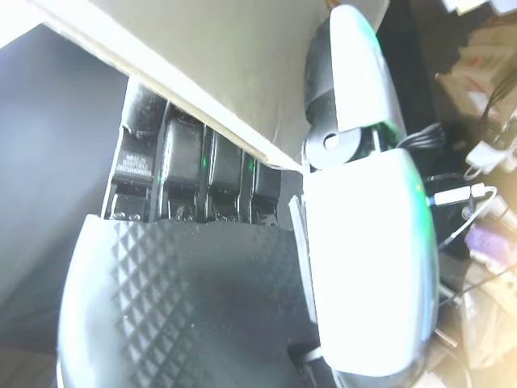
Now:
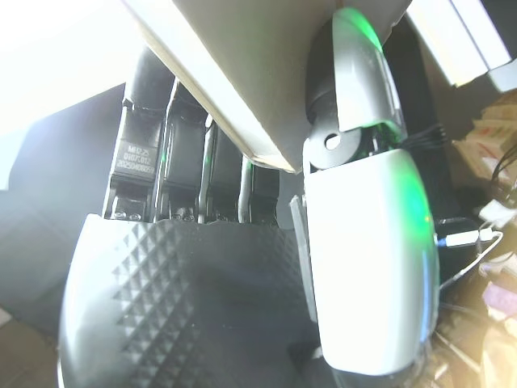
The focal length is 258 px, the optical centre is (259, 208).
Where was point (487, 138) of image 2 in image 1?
[476, 70]
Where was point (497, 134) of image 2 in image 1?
[487, 65]
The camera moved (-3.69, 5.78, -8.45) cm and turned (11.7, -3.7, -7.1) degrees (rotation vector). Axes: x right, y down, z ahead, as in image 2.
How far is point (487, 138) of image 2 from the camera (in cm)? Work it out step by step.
Match in image 1: (476, 70)
Lens distortion: too large to triangulate
Estimated depth ≈ 80.5 cm
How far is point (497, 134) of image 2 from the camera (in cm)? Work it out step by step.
Match in image 1: (487, 65)
Lens distortion: too large to triangulate
Estimated depth ≈ 78.4 cm
